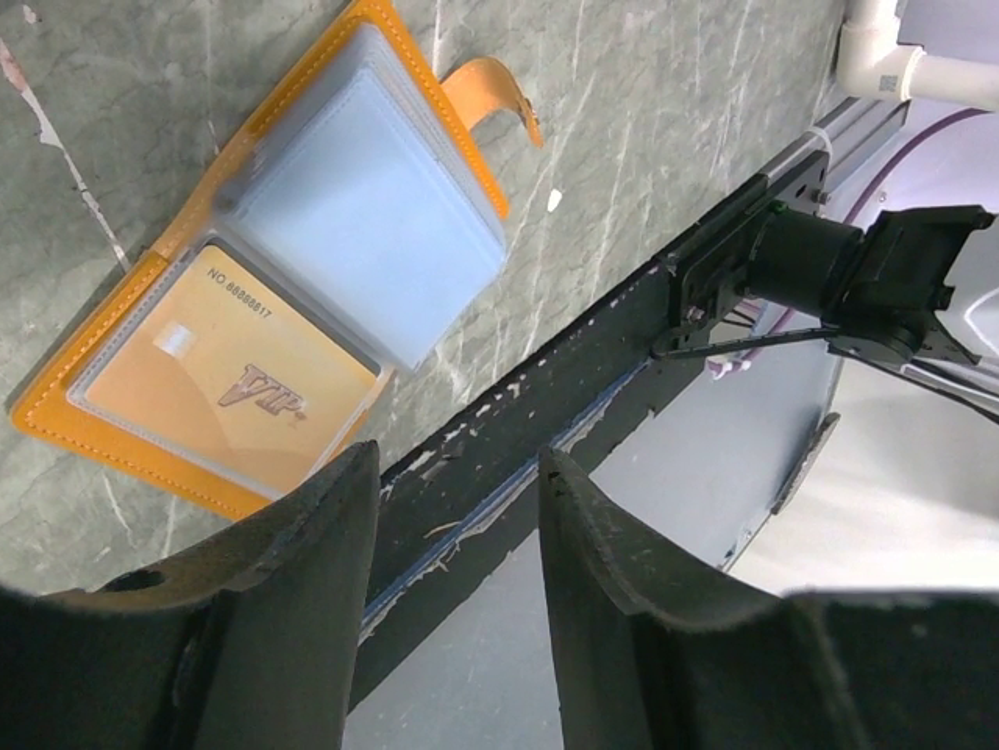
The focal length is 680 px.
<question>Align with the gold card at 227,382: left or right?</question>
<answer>left</answer>
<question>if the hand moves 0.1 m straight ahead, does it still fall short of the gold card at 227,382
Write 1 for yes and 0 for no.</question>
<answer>0</answer>
